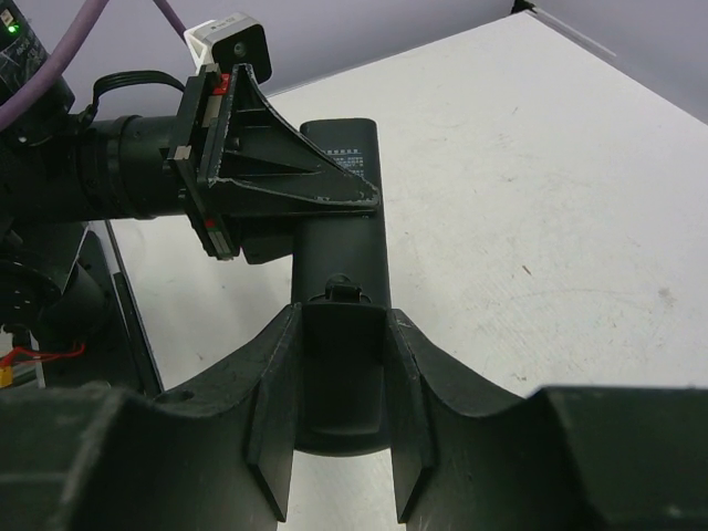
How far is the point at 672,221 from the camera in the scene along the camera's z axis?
46.0 centimetres

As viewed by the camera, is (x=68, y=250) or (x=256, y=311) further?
(x=256, y=311)

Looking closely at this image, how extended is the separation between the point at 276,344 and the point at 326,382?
4.3 centimetres

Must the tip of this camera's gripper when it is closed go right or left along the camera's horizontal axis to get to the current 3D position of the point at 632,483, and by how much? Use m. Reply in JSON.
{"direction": "right", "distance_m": 0.022}

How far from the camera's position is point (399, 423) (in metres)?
0.113

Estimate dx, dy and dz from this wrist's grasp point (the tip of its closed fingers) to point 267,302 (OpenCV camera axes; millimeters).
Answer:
(-76, 17, 259)

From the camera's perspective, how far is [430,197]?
0.483 metres

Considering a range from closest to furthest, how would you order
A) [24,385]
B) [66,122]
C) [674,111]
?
[66,122]
[24,385]
[674,111]

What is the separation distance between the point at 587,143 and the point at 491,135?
118 mm

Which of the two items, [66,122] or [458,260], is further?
[458,260]

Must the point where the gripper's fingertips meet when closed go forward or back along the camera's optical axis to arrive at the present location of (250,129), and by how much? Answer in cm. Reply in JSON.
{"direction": "forward", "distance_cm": 9.0}

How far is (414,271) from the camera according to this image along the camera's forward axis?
427 millimetres

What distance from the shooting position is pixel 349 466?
326 millimetres

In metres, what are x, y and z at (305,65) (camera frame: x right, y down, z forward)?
(-0.070, -0.301, 0.660)

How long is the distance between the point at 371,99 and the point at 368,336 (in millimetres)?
510

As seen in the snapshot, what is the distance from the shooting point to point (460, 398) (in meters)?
0.073

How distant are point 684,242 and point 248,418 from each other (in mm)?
518

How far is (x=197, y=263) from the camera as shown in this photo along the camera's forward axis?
0.435m

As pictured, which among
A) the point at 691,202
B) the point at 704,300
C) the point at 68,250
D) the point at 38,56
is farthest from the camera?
the point at 691,202

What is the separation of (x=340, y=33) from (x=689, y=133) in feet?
1.610

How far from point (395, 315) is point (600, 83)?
2.099ft

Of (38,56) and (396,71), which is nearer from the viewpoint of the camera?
(38,56)

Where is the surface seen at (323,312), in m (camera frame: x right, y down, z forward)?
(-0.009, 0.016, 0.140)

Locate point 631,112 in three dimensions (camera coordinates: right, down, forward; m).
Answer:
(0.370, -0.201, 0.570)

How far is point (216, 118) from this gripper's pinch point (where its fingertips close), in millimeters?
138

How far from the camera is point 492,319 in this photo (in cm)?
39.6

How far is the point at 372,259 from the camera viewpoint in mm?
207
